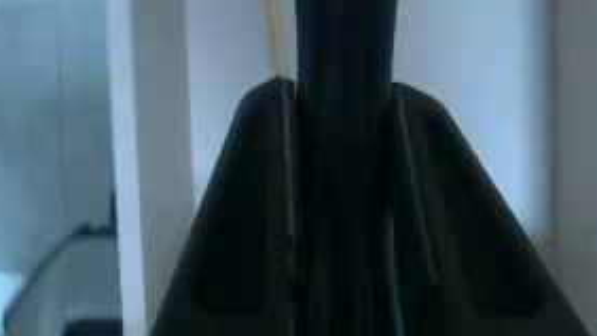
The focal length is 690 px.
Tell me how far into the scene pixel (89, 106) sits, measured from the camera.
977 mm

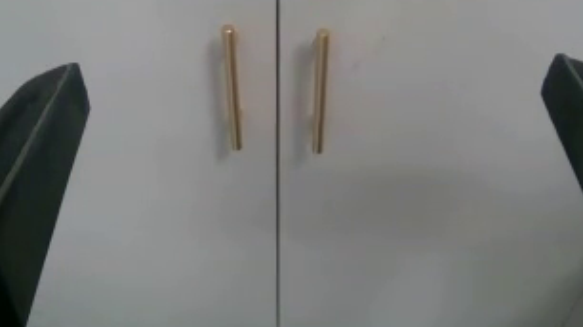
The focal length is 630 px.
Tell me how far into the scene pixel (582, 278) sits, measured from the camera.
790 mm

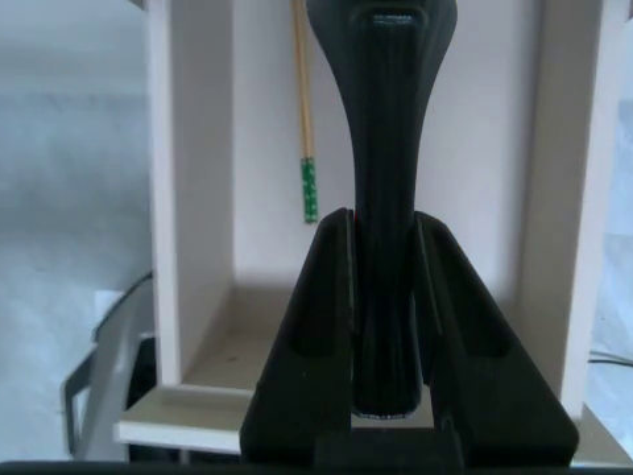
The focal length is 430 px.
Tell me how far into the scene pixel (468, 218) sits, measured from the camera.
457 mm

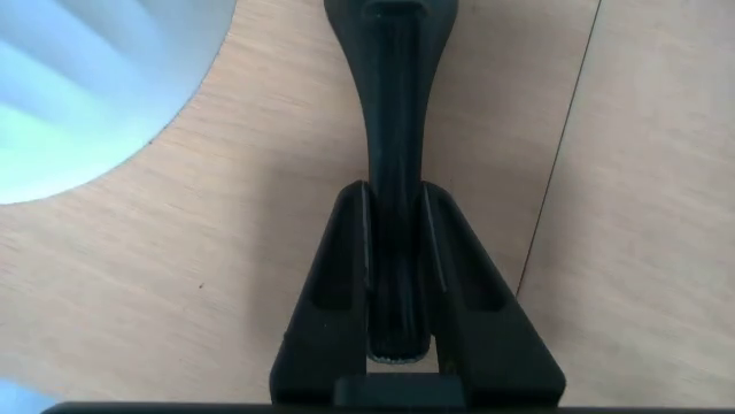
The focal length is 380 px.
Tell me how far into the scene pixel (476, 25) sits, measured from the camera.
131 mm

